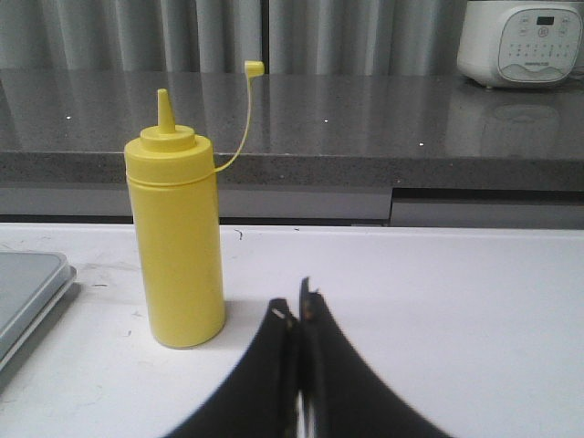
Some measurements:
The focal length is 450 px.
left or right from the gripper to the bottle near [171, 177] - left
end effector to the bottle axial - 19 centimetres
